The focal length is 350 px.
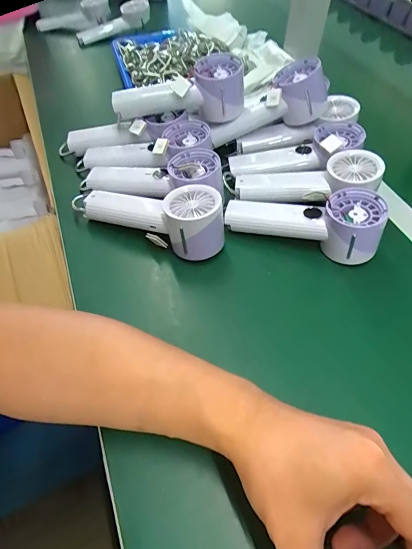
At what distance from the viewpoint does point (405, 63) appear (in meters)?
0.858

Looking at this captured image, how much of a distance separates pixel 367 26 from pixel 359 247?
33.31 inches

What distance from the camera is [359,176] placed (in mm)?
407

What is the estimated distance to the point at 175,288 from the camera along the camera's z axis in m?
0.384

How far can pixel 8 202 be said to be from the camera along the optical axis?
0.706 m

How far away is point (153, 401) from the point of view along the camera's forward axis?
24.5cm

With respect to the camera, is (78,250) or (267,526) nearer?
(267,526)

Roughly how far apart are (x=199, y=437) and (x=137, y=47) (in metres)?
0.689

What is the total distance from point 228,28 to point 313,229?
531mm

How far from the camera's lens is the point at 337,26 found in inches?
40.67

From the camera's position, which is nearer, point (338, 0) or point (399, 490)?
point (399, 490)

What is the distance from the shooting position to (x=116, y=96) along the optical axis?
0.449m

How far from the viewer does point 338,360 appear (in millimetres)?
503

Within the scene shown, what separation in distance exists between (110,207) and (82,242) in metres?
0.073

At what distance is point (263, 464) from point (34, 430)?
2.858ft

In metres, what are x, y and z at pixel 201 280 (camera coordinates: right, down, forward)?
(-0.005, 0.007, 0.413)

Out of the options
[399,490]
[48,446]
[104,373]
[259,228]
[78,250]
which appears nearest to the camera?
[399,490]

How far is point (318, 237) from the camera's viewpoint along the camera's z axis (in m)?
0.401

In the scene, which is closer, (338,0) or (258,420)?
(258,420)

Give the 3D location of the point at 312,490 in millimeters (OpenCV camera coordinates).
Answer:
(60, 122, 200)

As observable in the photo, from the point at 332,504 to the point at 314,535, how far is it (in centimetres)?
2.0

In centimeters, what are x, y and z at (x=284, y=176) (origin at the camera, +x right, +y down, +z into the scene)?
(10.3, -12.9, 46.2)

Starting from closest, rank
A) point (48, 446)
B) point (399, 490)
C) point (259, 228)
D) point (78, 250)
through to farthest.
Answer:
point (399, 490) < point (259, 228) < point (78, 250) < point (48, 446)
